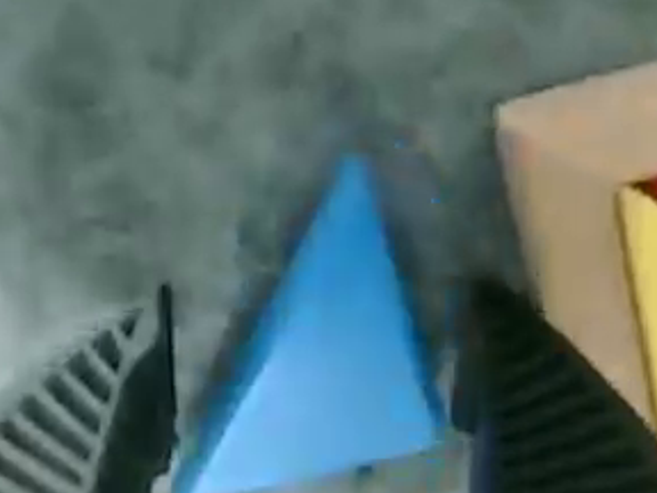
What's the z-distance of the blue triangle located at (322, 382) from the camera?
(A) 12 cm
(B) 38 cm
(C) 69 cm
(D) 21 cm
A
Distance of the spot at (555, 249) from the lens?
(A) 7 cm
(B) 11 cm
B
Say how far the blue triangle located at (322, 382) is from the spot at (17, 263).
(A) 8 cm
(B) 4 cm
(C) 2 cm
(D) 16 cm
B
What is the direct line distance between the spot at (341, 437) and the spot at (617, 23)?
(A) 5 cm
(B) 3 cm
A
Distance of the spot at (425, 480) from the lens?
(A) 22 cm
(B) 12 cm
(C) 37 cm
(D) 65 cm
B
